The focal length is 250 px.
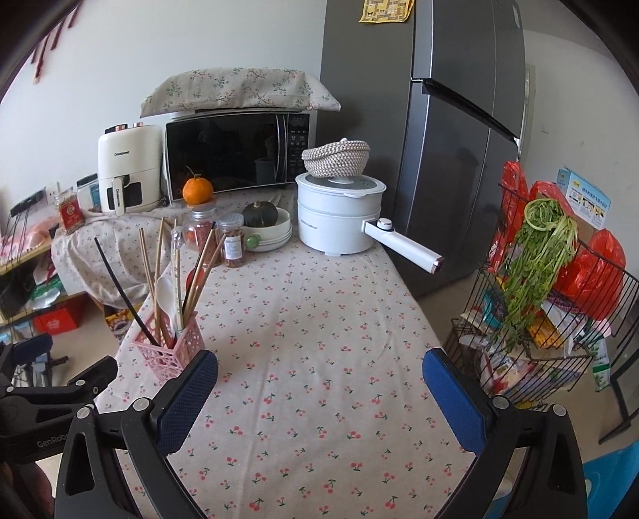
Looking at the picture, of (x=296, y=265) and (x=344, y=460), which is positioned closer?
(x=344, y=460)

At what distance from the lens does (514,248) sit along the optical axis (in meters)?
0.34

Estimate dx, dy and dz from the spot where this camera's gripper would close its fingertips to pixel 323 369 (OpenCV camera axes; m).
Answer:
(0.002, 0.097, 0.226)

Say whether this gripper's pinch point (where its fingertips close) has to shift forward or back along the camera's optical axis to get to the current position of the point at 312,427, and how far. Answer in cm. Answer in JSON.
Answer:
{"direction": "forward", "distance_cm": 14.6}

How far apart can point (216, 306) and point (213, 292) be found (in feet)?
0.15

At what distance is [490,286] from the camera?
0.43 m

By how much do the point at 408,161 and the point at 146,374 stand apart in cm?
77.4

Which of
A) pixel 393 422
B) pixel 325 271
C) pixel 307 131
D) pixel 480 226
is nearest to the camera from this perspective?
pixel 393 422

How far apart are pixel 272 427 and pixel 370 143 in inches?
31.68

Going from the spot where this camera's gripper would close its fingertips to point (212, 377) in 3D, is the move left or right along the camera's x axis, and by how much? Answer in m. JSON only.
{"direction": "left", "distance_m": 0.051}

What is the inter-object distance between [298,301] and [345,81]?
0.82 metres

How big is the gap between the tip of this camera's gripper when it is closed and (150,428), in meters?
0.09

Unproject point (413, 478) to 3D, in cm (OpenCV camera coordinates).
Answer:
(11.0, 23.7, 21.0)

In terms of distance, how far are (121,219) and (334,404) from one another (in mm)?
774

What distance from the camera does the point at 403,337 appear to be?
16.33 inches

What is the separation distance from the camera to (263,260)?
59.1 centimetres

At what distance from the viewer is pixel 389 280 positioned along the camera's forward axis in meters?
0.56

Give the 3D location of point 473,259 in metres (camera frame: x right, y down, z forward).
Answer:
(0.778, -0.110, 1.081)

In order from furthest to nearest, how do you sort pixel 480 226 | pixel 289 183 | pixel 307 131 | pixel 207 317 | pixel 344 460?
pixel 480 226 > pixel 289 183 > pixel 307 131 > pixel 207 317 > pixel 344 460

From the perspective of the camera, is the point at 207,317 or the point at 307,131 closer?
the point at 207,317

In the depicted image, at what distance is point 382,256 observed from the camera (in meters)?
0.64

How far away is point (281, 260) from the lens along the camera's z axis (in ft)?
1.96

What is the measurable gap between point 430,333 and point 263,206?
0.49 m

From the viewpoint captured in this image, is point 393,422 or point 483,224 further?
point 483,224

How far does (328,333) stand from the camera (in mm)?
419

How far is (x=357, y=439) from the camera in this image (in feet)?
0.85

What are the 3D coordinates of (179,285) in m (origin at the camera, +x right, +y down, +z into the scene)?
(-0.169, 0.005, 0.259)
